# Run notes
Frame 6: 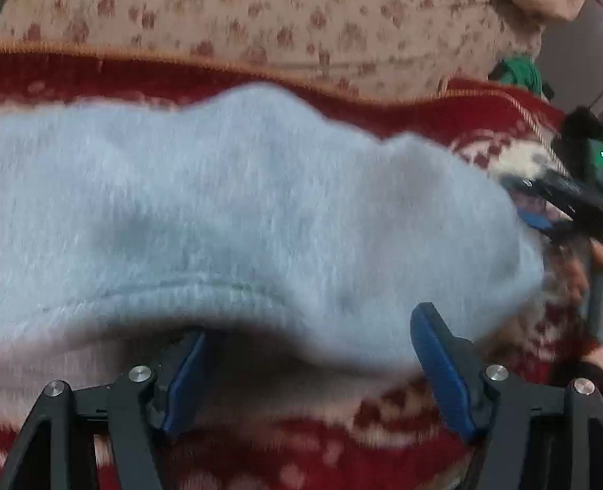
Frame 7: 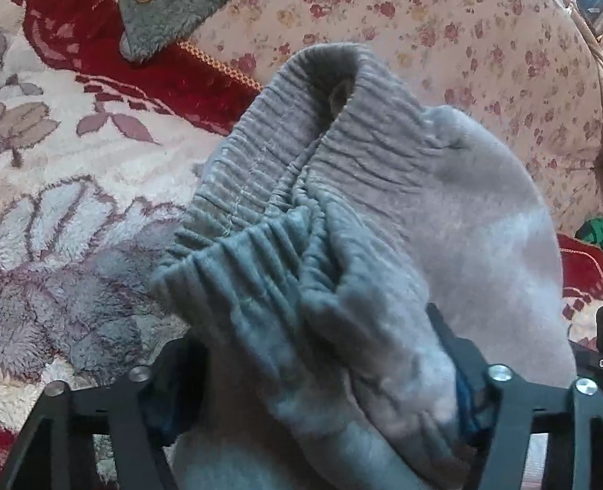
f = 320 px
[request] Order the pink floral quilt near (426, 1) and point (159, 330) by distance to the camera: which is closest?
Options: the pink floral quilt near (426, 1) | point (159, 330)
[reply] point (159, 330)
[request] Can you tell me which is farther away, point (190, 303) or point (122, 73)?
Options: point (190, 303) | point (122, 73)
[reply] point (122, 73)
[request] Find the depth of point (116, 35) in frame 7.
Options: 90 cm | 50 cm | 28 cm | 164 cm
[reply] 28 cm
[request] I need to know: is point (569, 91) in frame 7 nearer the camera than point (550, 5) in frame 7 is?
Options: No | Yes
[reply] No
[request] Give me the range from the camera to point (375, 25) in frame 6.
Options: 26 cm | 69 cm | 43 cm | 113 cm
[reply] 43 cm
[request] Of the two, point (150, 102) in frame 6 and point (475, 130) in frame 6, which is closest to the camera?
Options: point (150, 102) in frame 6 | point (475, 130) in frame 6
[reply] point (150, 102) in frame 6
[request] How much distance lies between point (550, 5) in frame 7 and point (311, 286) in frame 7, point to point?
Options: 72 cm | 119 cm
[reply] 72 cm
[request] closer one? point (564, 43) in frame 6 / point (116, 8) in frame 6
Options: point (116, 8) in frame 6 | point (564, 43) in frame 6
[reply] point (116, 8) in frame 6
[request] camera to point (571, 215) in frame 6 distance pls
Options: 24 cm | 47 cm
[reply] 24 cm
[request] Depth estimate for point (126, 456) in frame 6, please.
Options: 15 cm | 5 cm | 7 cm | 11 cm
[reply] 5 cm
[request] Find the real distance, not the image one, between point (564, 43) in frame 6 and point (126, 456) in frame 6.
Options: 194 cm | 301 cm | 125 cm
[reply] 125 cm
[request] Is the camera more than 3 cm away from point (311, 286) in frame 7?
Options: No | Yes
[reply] Yes
